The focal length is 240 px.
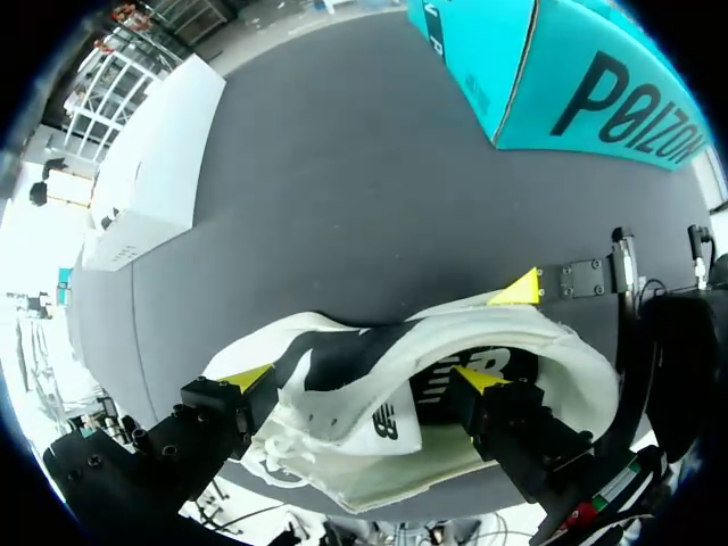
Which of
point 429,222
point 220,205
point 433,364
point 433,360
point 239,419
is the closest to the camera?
point 239,419

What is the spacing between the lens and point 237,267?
0.710ft

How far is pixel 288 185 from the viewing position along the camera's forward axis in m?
0.207

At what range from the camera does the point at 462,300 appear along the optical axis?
0.162 m

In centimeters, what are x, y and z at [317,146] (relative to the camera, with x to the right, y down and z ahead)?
(-4.4, -12.7, 20.3)

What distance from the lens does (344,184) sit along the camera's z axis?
19.3 centimetres

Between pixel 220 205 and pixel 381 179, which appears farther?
pixel 220 205

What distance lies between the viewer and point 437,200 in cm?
17.4

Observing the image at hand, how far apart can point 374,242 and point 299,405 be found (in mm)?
128

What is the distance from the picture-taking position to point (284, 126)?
215 mm

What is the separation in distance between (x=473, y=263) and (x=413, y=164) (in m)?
0.094

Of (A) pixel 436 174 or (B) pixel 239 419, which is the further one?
(A) pixel 436 174

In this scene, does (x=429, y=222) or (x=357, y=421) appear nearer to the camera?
(x=357, y=421)

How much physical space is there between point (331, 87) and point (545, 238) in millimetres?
264

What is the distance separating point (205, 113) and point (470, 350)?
1.423ft

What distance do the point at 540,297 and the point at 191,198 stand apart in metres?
0.364

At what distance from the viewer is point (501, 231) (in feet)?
0.529

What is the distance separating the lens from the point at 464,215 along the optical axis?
0.169 metres

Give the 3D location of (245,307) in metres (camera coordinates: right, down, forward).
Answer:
(-0.115, 0.028, 0.212)

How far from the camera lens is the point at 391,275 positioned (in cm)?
18.0

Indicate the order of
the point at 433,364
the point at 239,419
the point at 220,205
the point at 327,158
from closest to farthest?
the point at 239,419 → the point at 433,364 → the point at 327,158 → the point at 220,205

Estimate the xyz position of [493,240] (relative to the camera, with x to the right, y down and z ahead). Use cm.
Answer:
(9.8, -2.9, 16.3)

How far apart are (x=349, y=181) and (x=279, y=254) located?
8.9 centimetres
